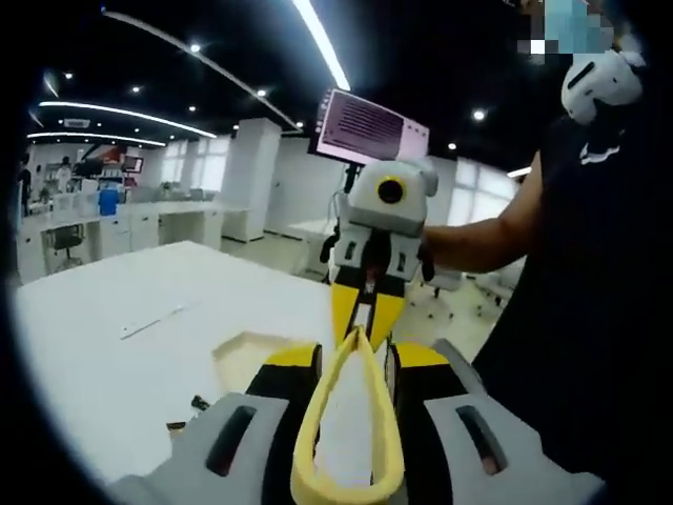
Hey, which is nearer the camera, the point at column 315, row 193 or the point at column 210, row 289?
=> point at column 210, row 289
What's the distance from my viewpoint to the point at column 268, row 206? Give it in millimetres. Number only.
=> 4858
Compare the point at column 178, row 315 with the point at column 166, row 248: which one is closer to the camera?
=> point at column 178, row 315
What's the camera's distance to the point at column 403, row 155? Give it in millimetres. Number only.
=> 1021
